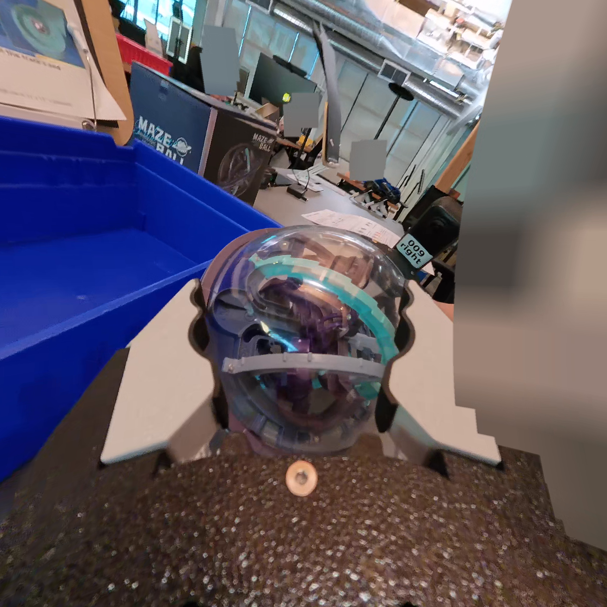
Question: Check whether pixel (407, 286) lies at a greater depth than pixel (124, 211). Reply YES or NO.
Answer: NO

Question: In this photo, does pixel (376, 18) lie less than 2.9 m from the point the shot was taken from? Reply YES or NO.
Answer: NO

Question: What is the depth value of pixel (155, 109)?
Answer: about 0.387 m

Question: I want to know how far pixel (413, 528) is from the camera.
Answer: about 0.044 m

